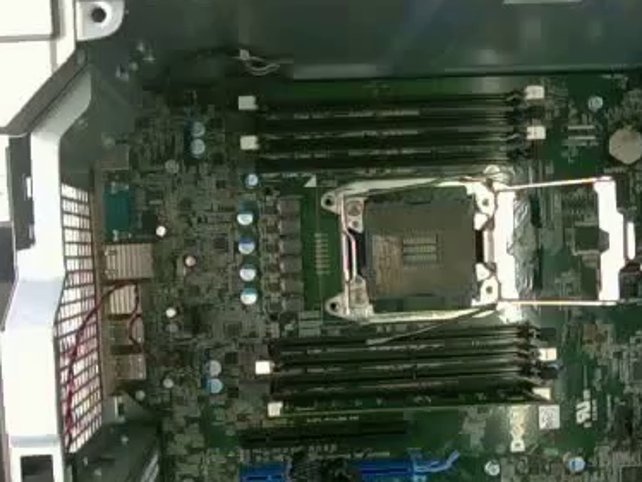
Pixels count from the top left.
am i right that the spot at pixel column 31, row 124 is further from camera than the spot at pixel column 546, row 228
[A] Yes
[B] No
B
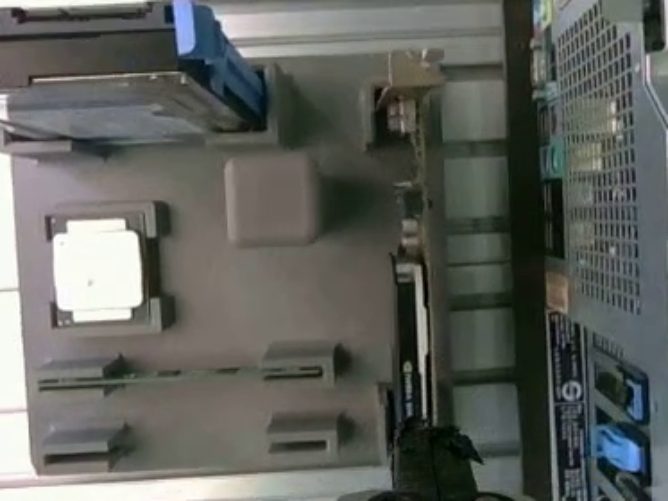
am i right that the spot at pixel column 68, row 65 is further from camera than the spot at pixel column 509, row 408
[A] Yes
[B] No
B
